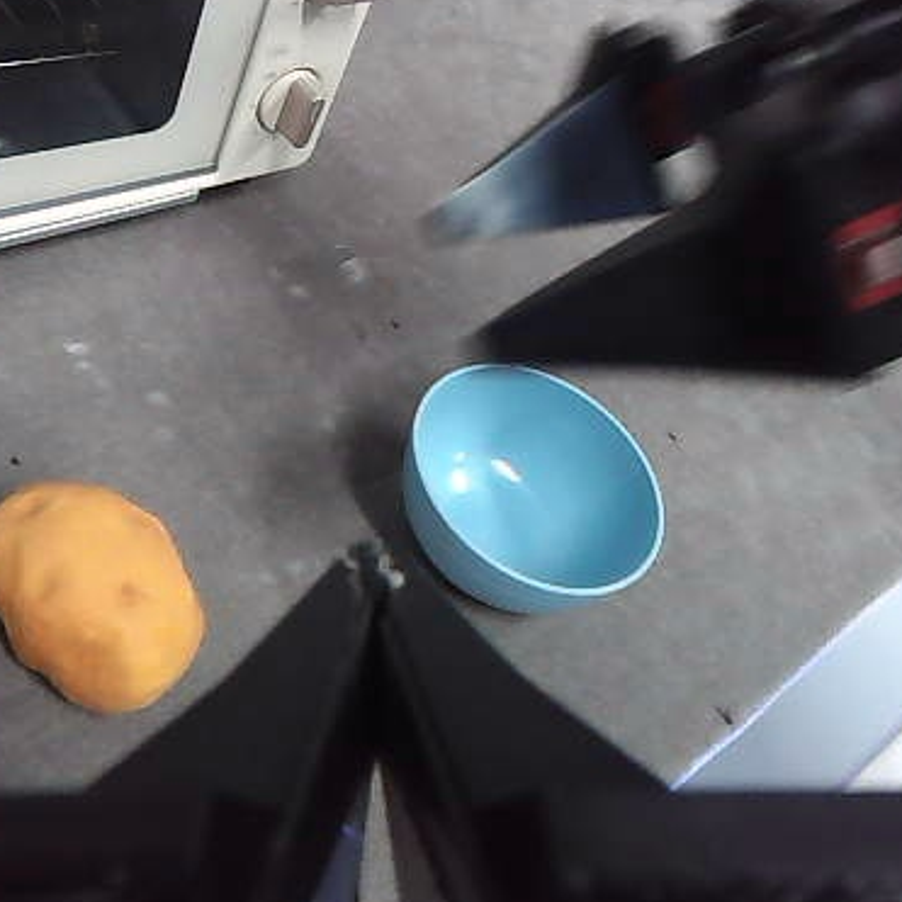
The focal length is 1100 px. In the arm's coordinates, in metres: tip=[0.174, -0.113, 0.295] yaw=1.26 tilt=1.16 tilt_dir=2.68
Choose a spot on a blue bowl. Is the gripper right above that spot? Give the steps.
Blue bowl: at (528, 487)
Where the gripper would land: below the image
Offset right in the image ≈ 0.171 m
Offset up in the image ≈ 0.264 m
Image right, in the arm's axes = (cos(yaw), sin(yaw)) = (cos(1.26), sin(1.26)) = (0.306, 0.952)
Image up, in the arm's axes = (-sin(yaw), cos(yaw)) = (-0.952, 0.306)
Move = offset right · image right + offset up · image up = 0.171 · (0.306, 0.952) + 0.264 · (-0.952, 0.306) = (-0.199, 0.244) m
New position = tip + move = (0.174, -0.113) + (-0.199, 0.244) = (-0.025, 0.131) m
Distance to move = √((-0.199)² + 0.244²) = 0.315 m
Lined up (within 0.02 m)? 0.315 ≥ 0.02, so no
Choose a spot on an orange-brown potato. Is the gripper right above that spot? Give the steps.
Orange-brown potato: at (86, 596)
Where the gripper would land: below the image
Offset right in the image ≈ -0.026 m
Offset up in the image ≈ 0.141 m
Image right, in the arm's axes = (cos(yaw), sin(yaw)) = (cos(1.26), sin(1.26)) = (0.306, 0.952)
Image up, in the arm's axes = (-sin(yaw), cos(yaw)) = (-0.952, 0.306)
Move = offset right · image right + offset up · image up = -0.026 · (0.306, 0.952) + 0.141 · (-0.952, 0.306) = (-0.142, 0.018) m
New position = tip + move = (0.174, -0.113) + (-0.142, 0.018) = (0.032, -0.095) m
Distance to move = √((-0.142)² + 0.018²) = 0.143 m
Lined up (within 0.02 m)? 0.143 ≥ 0.02, so no
